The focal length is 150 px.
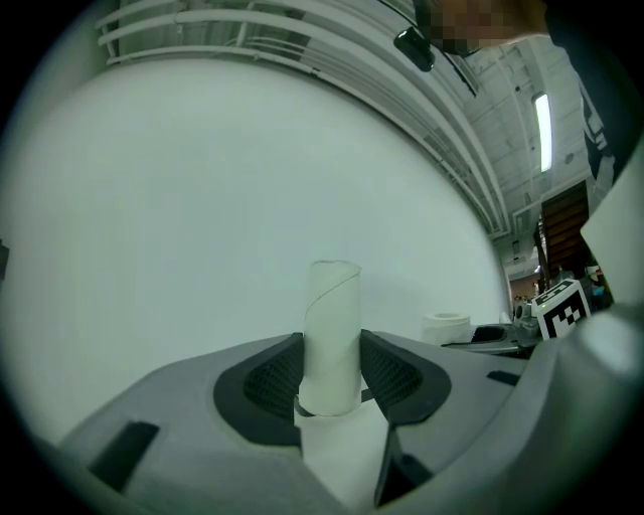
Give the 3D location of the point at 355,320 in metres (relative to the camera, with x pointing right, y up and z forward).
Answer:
(0.023, -0.048, 0.109)

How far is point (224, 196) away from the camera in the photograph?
25.8 cm

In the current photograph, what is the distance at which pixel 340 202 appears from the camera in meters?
0.391

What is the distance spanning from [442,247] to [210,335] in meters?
0.880

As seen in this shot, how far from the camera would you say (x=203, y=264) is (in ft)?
0.695

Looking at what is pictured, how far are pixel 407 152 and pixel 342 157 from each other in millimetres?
776

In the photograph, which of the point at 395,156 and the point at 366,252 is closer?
the point at 366,252

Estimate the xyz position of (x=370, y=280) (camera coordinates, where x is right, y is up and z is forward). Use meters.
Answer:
(0.109, -0.056, 0.358)

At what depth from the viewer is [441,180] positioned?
44.54 inches

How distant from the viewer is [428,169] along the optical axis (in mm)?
1003

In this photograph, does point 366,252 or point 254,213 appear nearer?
point 254,213

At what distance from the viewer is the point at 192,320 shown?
180 mm

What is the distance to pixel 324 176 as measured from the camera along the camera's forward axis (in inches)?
15.61

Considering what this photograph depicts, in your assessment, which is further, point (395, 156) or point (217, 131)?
point (395, 156)

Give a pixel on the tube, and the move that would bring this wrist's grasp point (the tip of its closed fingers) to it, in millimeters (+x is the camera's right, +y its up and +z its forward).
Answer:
[331, 338], offset (-4, -5, -10)

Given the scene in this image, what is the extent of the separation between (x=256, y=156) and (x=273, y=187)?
0.357ft

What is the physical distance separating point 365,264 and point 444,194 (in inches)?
46.78

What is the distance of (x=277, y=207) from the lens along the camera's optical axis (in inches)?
11.92
